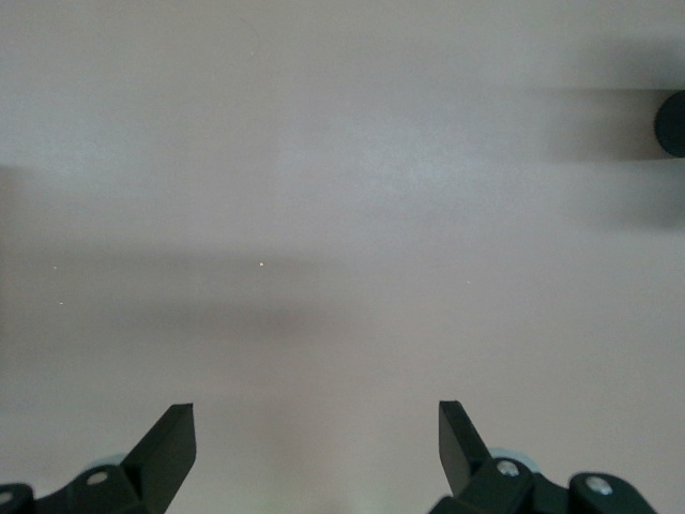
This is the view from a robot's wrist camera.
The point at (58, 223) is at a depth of 61.2 cm.
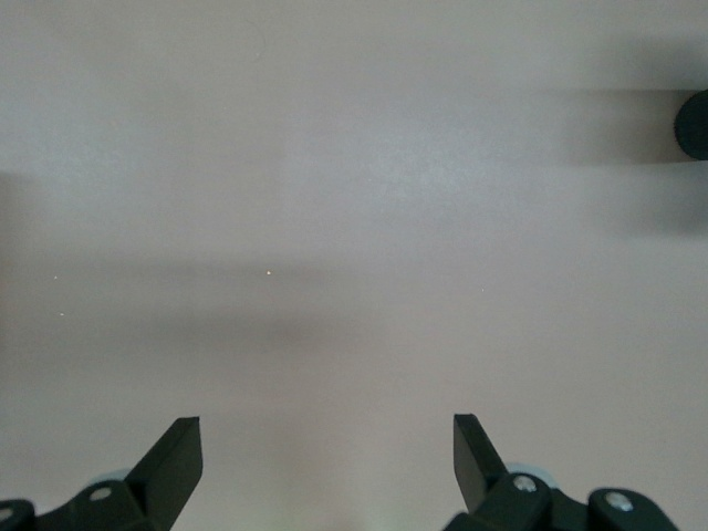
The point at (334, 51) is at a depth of 57.9 cm.
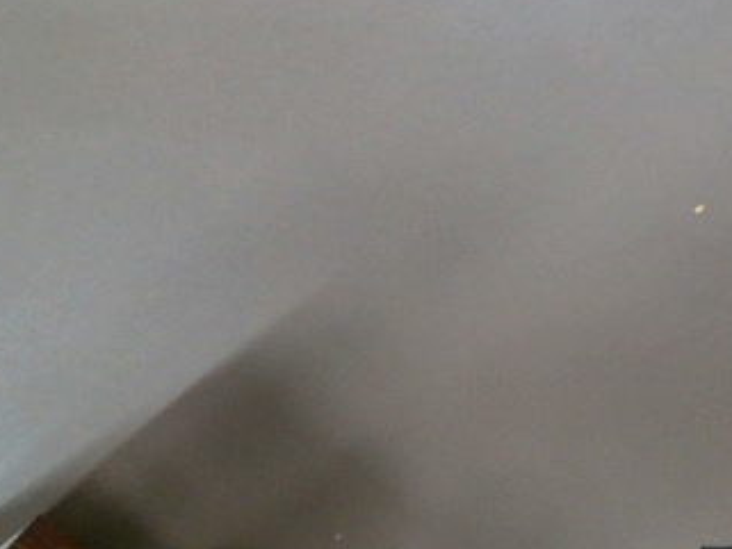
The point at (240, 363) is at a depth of 56.9 cm.
